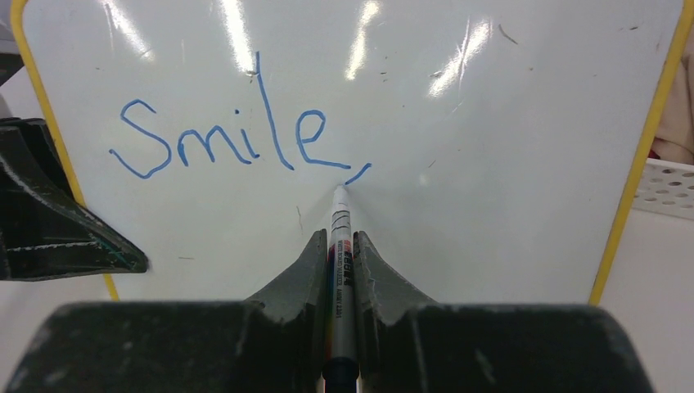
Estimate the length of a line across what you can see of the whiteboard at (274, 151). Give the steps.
Physical span ≈ 33.5 cm
Endpoints: (66, 151), (635, 151)
Span in pixels = 635 − 66 = 569 px
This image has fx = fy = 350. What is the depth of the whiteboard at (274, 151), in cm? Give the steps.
Distance = focal length × physical span ÷ span in pixels = 350 × 33.5 ÷ 569 = 20.6 cm
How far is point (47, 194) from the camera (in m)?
0.229
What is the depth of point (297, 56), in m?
0.186
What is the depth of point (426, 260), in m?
0.229
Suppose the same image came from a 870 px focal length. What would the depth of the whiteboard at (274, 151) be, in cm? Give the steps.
Distance = focal length × physical span ÷ span in pixels = 870 × 33.5 ÷ 569 = 51.2 cm
